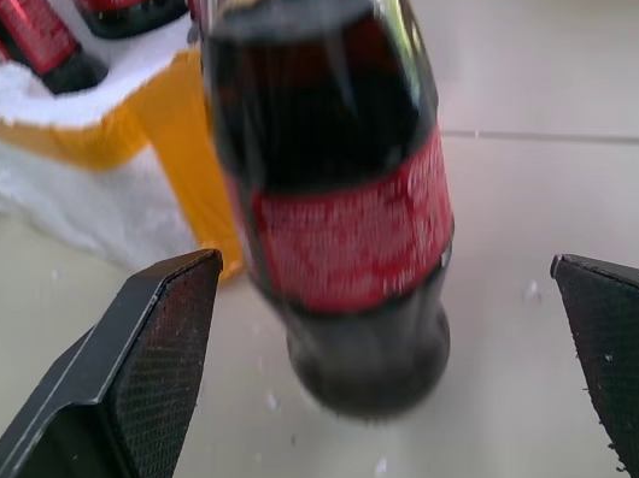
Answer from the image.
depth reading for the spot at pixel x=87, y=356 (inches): 2.4
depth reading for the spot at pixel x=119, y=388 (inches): 2.3
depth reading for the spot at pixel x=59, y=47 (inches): 8.3
